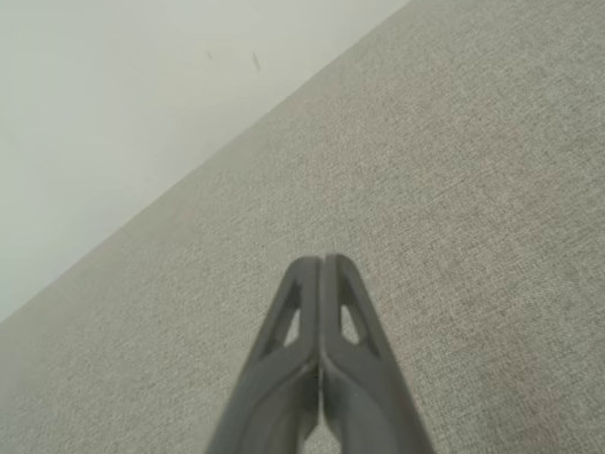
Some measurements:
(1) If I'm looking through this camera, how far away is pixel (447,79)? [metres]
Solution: around 0.288 metres
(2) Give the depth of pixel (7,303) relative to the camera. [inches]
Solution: around 31.9 inches
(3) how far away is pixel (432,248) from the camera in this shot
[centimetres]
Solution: around 21.6 centimetres
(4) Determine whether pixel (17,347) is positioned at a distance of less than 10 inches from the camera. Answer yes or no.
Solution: no
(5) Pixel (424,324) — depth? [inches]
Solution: around 7.7 inches
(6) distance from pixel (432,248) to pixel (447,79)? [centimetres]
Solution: around 11.4 centimetres
